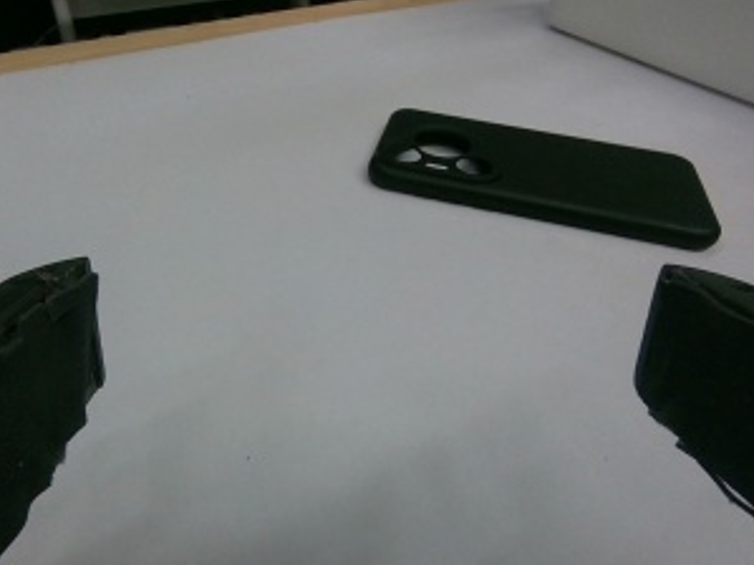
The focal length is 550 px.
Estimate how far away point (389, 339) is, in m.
0.201
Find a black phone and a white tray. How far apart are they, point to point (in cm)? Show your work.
Black phone: at (545, 177), depth ≈ 27.1 cm
White tray: at (714, 23), depth ≈ 36.6 cm
Gap across the image ≈ 19.5 cm
Depth gap = 36.6 - 27.1 = 9.5 cm
Total distance = sqrt(gap across the image^2 + depth gap^2) = sqrt(19.5^2 + 9.5^2) = 21.7 cm
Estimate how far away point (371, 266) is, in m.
0.231
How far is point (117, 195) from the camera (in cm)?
26.3
